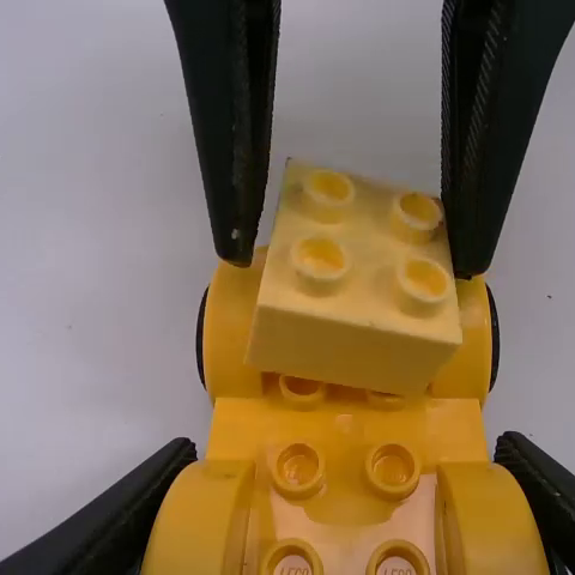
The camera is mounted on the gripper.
Along the camera's left-right direction, which way would the curved yellow block at pixel (485, 530) have to move to get closer to the hollow yellow plastic block at pixel (358, 302): right or left?
left
To switch this shot from landscape to portrait, suppose you rotate it a quarter turn to the right, clockwise. Would the curved yellow block at pixel (485, 530) then sit below or above the hollow yellow plastic block at pixel (358, 302)?
below
